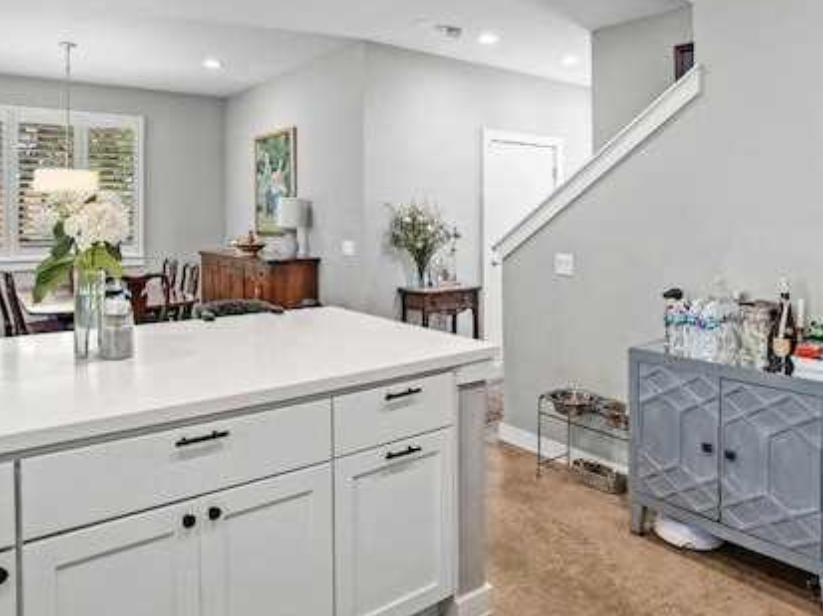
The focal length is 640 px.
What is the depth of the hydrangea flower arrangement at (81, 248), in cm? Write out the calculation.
Edges: (116, 195), (34, 301)
True size ≈ 38.7 cm
Size in pixels = √((116 - 34)² + (301 - 195)²) = 134 px
Depth = focal length · true size / size in pixels = 640 · 38.7 / 134 = 184.8 cm
